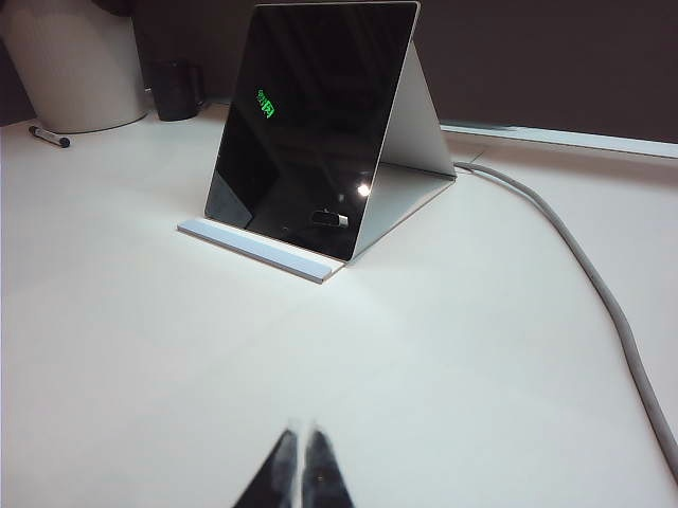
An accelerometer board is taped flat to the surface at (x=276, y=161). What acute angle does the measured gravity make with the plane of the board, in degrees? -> 29
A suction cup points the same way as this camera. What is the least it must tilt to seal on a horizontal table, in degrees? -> 60
